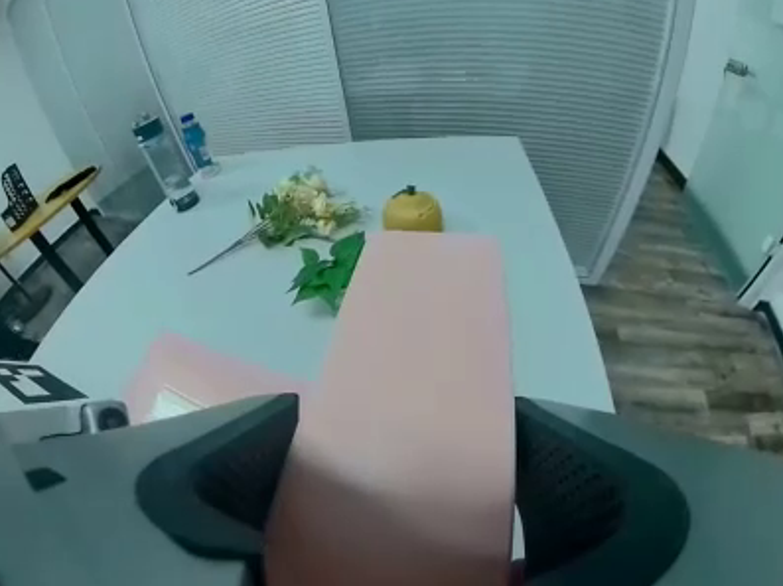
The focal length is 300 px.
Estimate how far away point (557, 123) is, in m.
0.905
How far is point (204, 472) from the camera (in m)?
0.046
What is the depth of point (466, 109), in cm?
96.8
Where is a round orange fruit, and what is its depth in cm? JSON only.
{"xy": [413, 210], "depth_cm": 45.1}
